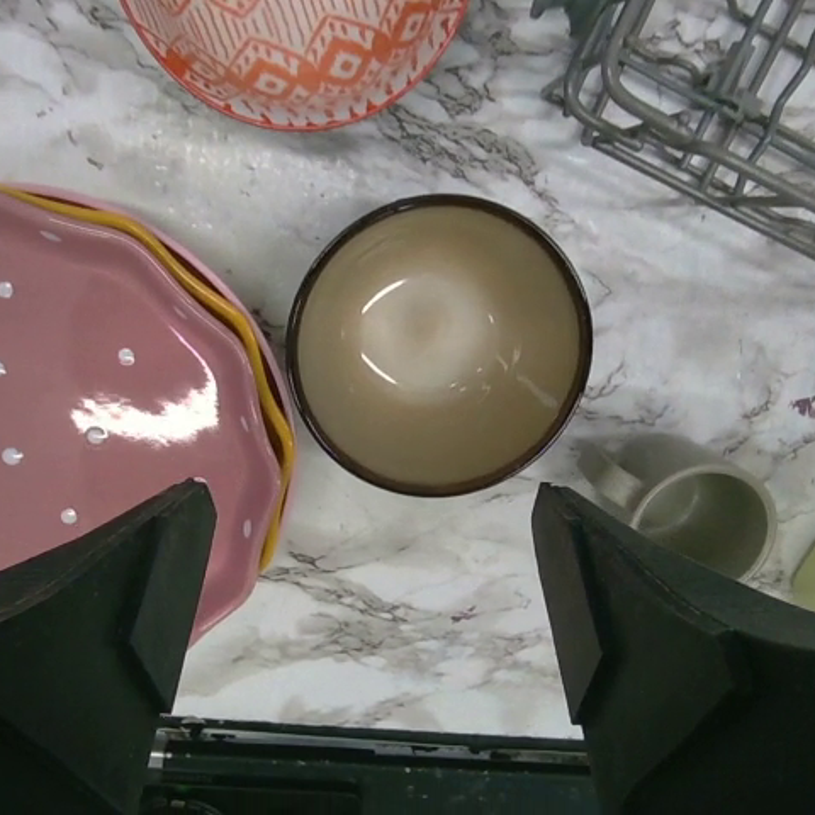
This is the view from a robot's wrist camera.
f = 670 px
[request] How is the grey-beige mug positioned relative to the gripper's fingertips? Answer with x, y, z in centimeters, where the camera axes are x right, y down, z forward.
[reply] (15.0, 2.8, 17.7)
